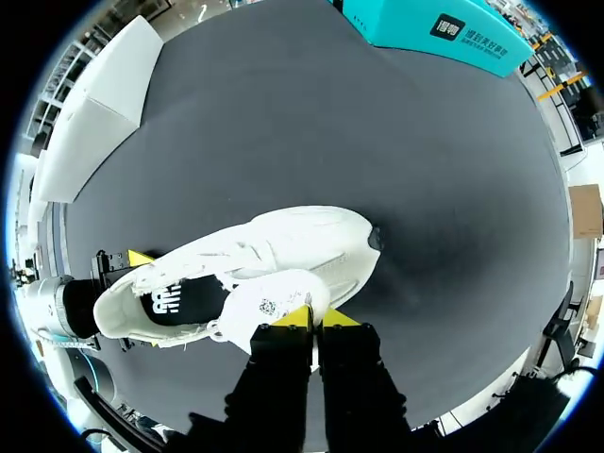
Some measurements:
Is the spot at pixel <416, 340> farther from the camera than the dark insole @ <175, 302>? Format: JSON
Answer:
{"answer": true}
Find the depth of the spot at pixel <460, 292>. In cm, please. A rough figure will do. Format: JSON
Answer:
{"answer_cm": 20}
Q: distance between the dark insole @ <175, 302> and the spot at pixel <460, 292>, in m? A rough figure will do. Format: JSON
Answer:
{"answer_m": 0.34}
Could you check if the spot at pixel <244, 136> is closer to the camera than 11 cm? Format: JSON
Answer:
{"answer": false}
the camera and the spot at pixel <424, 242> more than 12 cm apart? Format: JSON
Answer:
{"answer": true}
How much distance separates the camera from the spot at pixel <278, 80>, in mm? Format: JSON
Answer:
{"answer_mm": 195}
